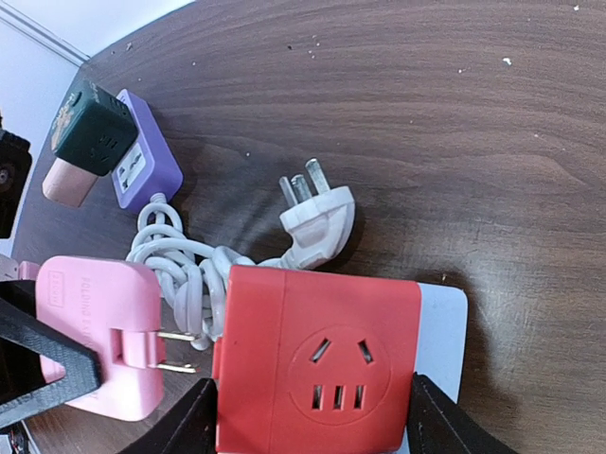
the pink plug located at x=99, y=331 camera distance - 9.8 centimetres
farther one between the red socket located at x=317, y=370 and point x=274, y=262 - Point x=274, y=262
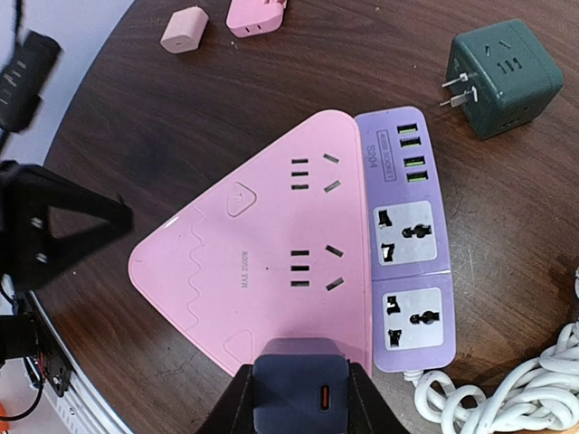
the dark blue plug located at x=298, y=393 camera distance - 7.7 centimetres
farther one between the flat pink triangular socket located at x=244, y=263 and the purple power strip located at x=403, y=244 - The purple power strip
